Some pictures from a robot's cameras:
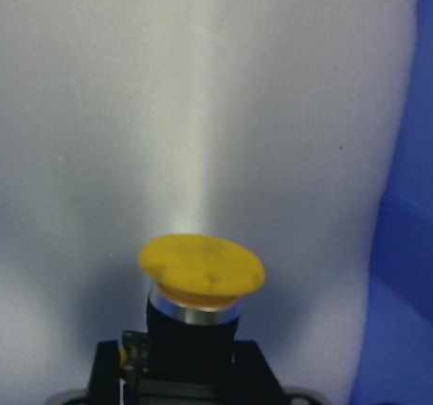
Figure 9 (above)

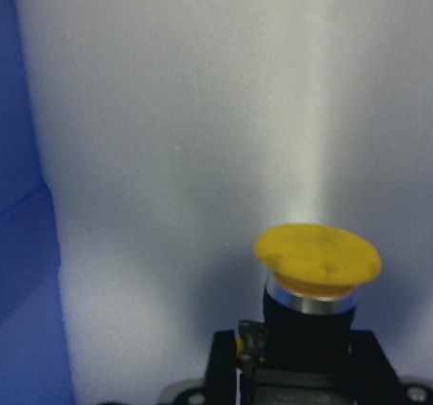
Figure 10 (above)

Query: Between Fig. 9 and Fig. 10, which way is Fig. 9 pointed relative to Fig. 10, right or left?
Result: right
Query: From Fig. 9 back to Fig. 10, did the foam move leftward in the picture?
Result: no
